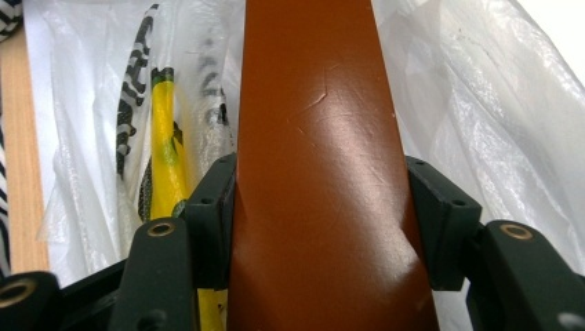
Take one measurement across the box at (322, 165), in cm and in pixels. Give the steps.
Physical span ≈ 4.9 cm
Opposite edges: (238, 165), (404, 165)
Span in the image = 404 − 238 = 166 px
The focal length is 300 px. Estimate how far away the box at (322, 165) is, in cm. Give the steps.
Depth = focal length × physical span ÷ span in the image = 300 × 4.9 ÷ 166 = 8.9 cm
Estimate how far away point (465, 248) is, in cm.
7.3
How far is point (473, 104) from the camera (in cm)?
16.3
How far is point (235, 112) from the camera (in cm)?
16.0
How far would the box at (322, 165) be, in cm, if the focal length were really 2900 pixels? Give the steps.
Depth = focal length × physical span ÷ span in the image = 2900 × 4.9 ÷ 166 = 85.6 cm
